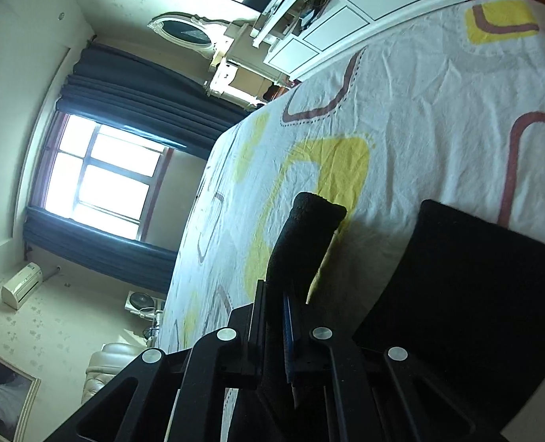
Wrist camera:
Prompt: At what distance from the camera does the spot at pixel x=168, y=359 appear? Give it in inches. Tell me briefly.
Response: The spot at pixel x=168, y=359 lies at roughly 2.6 inches from the camera.

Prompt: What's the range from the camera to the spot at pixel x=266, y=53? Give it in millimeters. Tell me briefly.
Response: The spot at pixel x=266, y=53 is at a depth of 1674 millimeters.

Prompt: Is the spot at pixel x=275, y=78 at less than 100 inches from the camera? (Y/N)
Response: Y

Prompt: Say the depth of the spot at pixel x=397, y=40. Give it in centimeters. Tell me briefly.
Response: Looking through the camera, the spot at pixel x=397, y=40 is about 21.0 centimeters away.

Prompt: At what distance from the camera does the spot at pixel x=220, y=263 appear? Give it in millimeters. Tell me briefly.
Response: The distance from the camera to the spot at pixel x=220, y=263 is 544 millimeters.

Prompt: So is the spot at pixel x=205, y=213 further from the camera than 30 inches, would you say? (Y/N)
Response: Y

